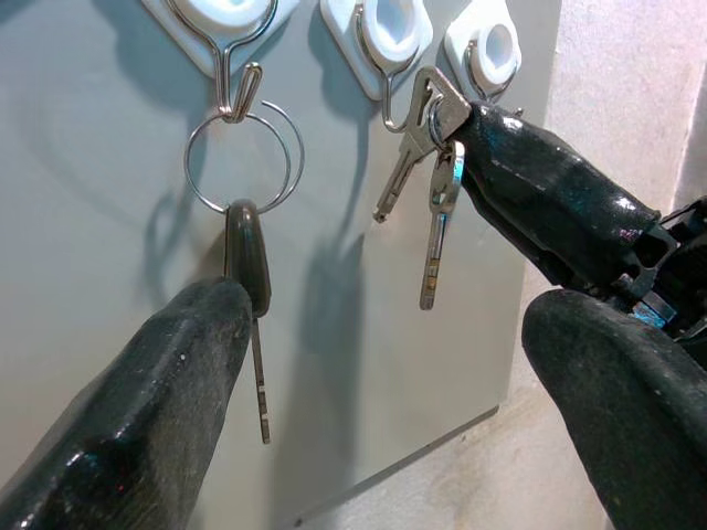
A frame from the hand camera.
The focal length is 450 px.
Q: Of the black key located at <248, 247> and the spot at <559, 98>, which sits deeper in the scene?
A: spot at <559, 98>
Q: Range to the spot at <621, 271> (inches)? Roughly is fine.
A: 5
Q: How far does the spot at <44, 114> lie from the point of view of this shot (inches)? Roughly is fine.
A: 4
Q: Could you work out the distance between the spot at <559, 98> and the black key located at <248, 247> (inches)? Roughly is fine.
A: 9
